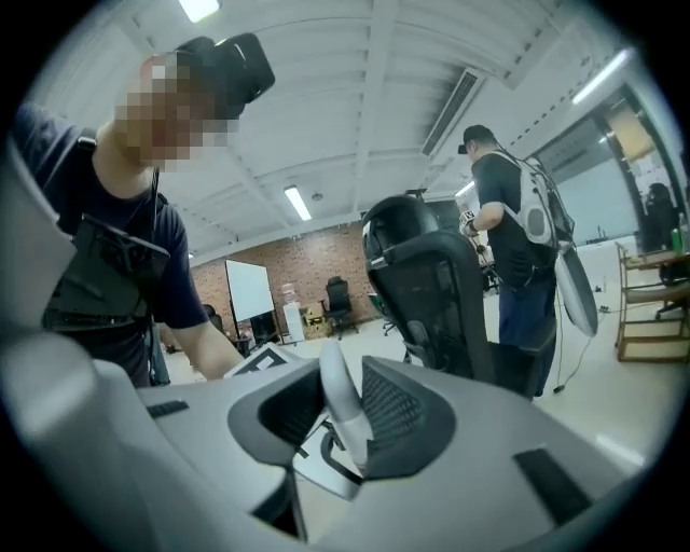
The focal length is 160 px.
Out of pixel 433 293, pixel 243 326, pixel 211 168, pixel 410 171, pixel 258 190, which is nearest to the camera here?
pixel 433 293

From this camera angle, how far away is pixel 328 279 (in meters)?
3.782

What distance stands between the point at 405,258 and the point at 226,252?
4.714m

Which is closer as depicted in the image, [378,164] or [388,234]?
[388,234]

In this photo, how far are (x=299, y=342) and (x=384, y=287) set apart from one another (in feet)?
10.058

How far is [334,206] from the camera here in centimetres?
376.6

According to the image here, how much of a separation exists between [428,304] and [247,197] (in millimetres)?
3214

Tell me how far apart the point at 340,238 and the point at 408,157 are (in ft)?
7.438

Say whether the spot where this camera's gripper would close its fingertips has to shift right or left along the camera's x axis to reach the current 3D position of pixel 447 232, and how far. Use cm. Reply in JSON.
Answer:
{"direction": "right", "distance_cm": 21.8}

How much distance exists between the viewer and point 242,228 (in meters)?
3.439

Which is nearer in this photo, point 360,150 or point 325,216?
point 360,150

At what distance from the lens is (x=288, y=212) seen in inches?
137.33

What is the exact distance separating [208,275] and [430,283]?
5.000 m

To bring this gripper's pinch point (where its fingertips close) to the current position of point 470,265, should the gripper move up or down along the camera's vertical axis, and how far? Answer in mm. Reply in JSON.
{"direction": "up", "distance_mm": 67}

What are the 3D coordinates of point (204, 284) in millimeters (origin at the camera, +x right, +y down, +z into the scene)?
(-3729, 299, 3587)

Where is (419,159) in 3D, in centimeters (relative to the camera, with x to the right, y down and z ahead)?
(142.5, -211.5, 248.5)

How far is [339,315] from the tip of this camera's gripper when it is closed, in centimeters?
306.4

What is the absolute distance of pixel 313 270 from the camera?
3805 millimetres

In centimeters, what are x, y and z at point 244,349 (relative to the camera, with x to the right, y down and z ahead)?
(-127.0, 99.0, 178.8)

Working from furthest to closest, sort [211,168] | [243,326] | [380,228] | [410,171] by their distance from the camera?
[243,326] → [410,171] → [211,168] → [380,228]

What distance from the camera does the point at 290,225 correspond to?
390.6 centimetres

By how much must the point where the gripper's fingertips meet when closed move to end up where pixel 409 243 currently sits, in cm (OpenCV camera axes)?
(17.0, -12.7, 27.5)

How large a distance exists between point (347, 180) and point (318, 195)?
0.754 metres

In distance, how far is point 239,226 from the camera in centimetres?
336.8

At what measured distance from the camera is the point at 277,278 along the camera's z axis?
12.382 feet

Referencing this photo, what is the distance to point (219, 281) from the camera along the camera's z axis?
360.3 centimetres

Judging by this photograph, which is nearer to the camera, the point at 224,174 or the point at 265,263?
the point at 224,174
